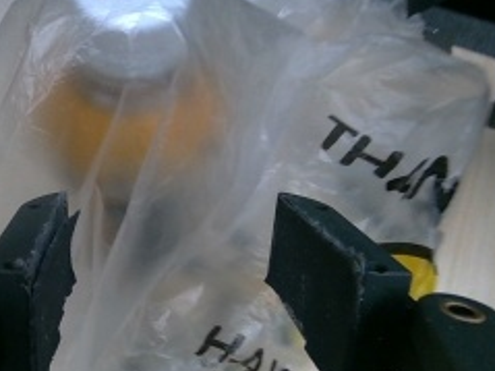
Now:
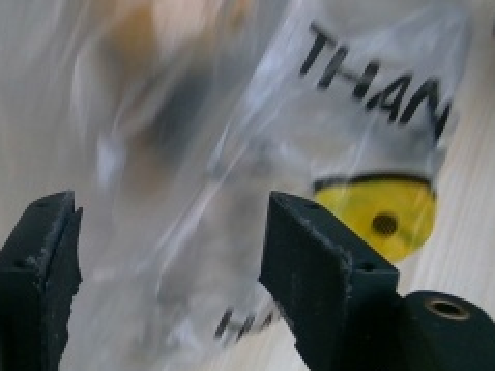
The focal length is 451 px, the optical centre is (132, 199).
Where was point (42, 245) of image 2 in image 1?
on the gripper
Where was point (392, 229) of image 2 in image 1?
hidden
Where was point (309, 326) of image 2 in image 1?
on the gripper
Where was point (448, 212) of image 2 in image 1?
hidden
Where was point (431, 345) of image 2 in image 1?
on the gripper
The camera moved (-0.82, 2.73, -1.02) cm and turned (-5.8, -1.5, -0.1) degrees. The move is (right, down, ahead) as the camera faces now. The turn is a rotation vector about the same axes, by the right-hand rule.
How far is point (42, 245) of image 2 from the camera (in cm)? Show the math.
Same point in image 1: it moves with the camera, so can't triangulate
Depth ≈ 8.0 cm
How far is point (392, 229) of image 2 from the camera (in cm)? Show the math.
Same point in image 1: hidden, so can't triangulate
Depth ≈ 21.0 cm
